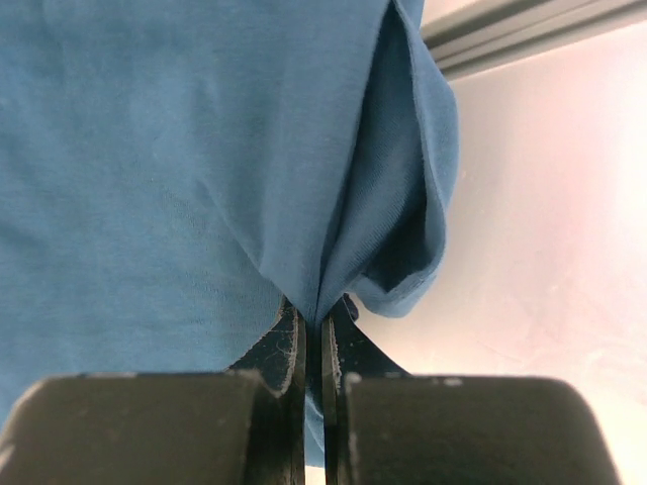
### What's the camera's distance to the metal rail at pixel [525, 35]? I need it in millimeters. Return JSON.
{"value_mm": 203}

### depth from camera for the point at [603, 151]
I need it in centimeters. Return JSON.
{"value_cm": 17.2}

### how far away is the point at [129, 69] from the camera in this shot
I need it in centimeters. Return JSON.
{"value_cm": 16.7}

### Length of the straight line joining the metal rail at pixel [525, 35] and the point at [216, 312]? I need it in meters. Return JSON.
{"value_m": 0.209}

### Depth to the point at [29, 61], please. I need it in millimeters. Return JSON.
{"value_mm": 168}

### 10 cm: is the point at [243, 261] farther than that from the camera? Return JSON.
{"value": true}

